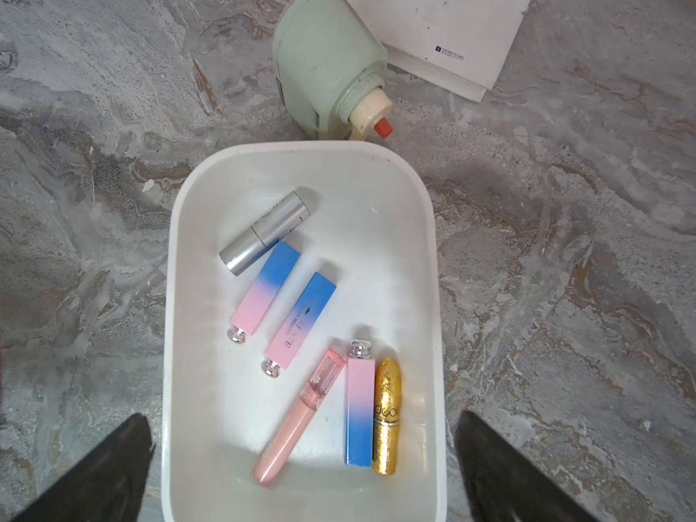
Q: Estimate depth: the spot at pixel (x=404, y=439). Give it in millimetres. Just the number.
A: 234
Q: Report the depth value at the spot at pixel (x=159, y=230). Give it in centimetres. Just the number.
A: 25
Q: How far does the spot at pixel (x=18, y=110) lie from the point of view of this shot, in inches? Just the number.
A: 10
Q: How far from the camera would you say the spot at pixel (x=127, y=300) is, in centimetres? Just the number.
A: 25
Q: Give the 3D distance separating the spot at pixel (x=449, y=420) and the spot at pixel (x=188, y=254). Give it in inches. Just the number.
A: 9
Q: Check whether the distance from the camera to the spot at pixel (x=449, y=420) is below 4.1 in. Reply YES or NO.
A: NO
